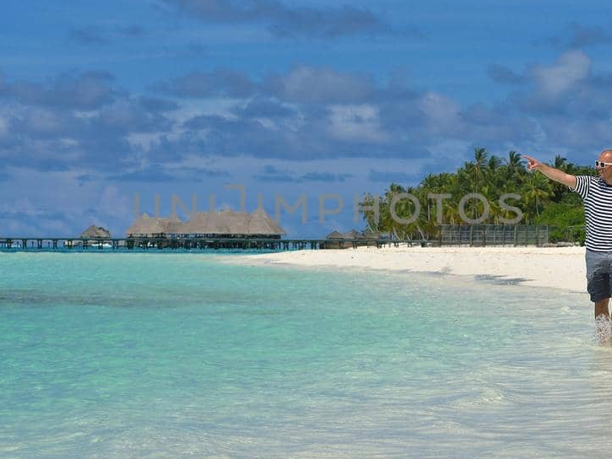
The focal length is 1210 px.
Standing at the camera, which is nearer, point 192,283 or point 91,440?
point 91,440

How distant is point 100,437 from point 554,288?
2554 cm

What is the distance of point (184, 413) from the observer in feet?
30.0

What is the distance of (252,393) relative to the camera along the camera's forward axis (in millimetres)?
10305

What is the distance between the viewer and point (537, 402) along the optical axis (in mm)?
8542

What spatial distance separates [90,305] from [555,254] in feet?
127

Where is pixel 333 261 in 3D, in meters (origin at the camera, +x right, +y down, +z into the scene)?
(1.77, 2.06, 78.92)

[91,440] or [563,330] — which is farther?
[563,330]

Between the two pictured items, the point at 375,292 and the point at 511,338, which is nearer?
the point at 511,338

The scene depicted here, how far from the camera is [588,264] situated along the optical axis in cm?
1208

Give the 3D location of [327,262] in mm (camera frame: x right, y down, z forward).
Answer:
(1348, 2122, 77050)

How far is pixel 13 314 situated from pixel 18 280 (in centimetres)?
2422

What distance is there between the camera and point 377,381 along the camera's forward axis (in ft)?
35.9

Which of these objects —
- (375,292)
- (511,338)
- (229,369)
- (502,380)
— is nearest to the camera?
(502,380)

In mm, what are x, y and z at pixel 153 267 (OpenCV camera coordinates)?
(-8447, 2124, 67138)

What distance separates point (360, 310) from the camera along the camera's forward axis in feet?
78.9

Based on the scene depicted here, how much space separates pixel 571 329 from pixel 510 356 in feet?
12.9

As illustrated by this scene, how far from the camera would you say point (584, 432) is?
699 centimetres

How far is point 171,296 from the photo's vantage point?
32.0 m

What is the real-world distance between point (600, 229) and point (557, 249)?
63.4 metres

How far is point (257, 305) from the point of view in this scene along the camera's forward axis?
26.7 meters

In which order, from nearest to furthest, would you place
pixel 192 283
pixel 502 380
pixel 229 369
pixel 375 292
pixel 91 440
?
pixel 91 440, pixel 502 380, pixel 229 369, pixel 375 292, pixel 192 283

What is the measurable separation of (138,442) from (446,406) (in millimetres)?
2345
